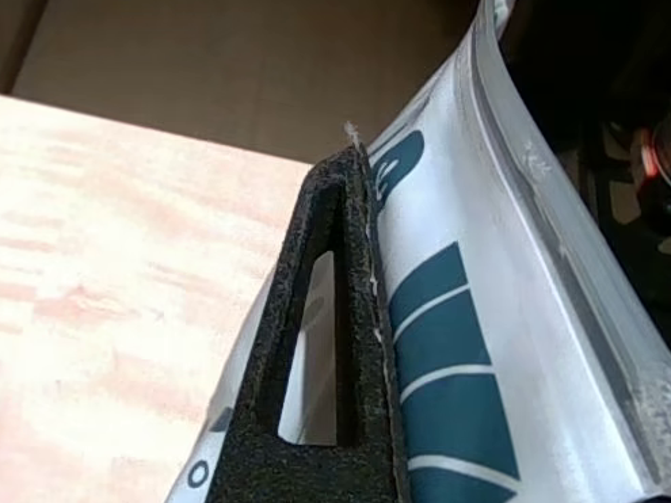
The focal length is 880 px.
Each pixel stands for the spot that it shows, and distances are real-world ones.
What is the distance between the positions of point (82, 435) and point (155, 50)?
122.3 cm

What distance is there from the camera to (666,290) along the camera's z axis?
49.4 cm

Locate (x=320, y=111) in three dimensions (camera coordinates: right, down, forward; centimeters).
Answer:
(-2.4, -23.0, 144.3)

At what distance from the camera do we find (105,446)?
280 mm

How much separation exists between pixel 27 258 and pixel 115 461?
8.3 centimetres

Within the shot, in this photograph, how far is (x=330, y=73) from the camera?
1.496 meters

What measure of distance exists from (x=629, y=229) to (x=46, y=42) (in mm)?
1113

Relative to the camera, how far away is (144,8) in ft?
4.817

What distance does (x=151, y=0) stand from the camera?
4.869ft

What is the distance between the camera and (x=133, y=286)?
1.032ft

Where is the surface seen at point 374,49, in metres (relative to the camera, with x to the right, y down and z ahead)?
(0.071, -0.360, 1.559)

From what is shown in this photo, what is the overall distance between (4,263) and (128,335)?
0.052m

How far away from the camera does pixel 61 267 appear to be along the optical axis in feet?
1.025

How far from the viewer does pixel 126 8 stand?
57.46 inches
